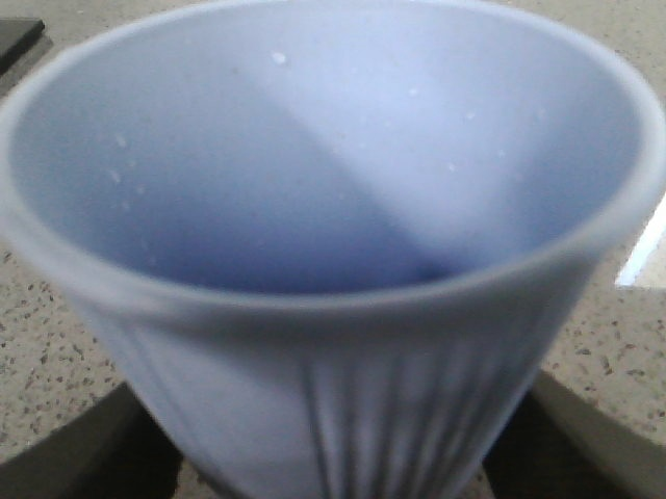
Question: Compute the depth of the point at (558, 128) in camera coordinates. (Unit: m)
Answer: 0.076 meters

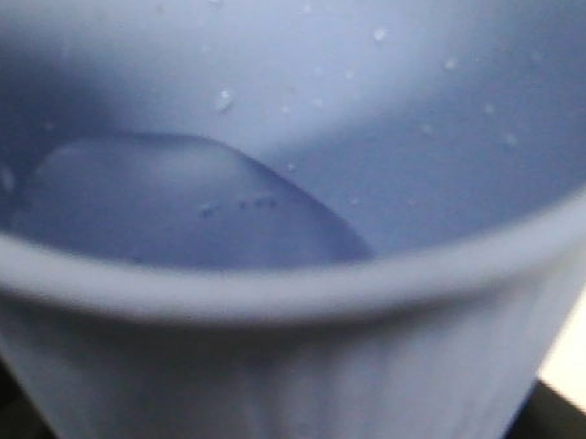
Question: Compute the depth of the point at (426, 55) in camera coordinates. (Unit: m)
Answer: 0.098 meters

